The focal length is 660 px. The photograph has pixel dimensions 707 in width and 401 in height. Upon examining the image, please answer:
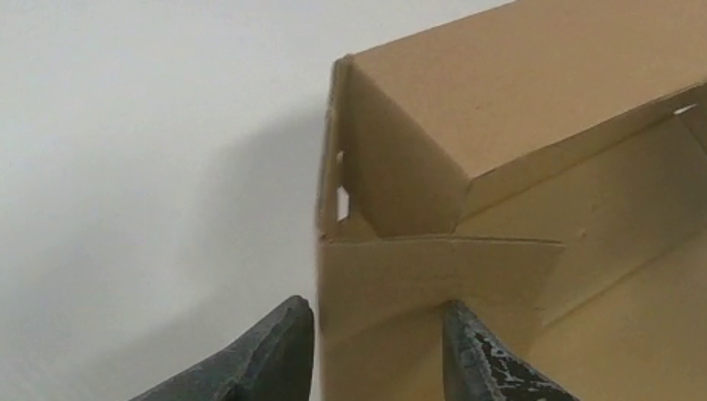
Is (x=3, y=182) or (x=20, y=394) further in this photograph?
(x=3, y=182)

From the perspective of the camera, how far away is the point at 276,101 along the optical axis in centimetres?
26.2

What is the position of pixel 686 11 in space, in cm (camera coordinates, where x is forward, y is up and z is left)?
(18.1, 5.3, -9.4)

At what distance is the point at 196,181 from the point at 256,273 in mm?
40

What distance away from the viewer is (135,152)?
23.0 centimetres

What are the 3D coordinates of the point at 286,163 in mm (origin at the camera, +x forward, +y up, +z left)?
(246, 13, 24)

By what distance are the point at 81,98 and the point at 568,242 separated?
184mm

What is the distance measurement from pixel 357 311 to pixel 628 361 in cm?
12.9

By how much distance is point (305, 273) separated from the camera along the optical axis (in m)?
0.221

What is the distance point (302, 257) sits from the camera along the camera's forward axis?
22.4 centimetres

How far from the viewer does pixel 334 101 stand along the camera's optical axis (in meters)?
0.165

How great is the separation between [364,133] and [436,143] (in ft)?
0.091

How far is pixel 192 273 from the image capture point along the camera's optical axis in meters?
0.210

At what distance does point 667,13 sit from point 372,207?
0.099 meters

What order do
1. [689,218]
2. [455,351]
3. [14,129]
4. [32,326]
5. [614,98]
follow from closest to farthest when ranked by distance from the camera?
[455,351]
[614,98]
[32,326]
[14,129]
[689,218]

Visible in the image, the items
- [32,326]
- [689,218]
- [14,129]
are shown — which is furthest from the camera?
[689,218]

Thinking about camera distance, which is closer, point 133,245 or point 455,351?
point 455,351

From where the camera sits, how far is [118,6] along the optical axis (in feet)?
0.875

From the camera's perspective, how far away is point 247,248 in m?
0.220

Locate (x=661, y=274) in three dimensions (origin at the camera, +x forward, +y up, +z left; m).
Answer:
(0.255, -0.030, -0.124)

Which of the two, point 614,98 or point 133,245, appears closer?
point 614,98

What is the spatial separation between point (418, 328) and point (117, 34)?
6.67 inches

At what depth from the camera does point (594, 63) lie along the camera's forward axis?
6.49 inches
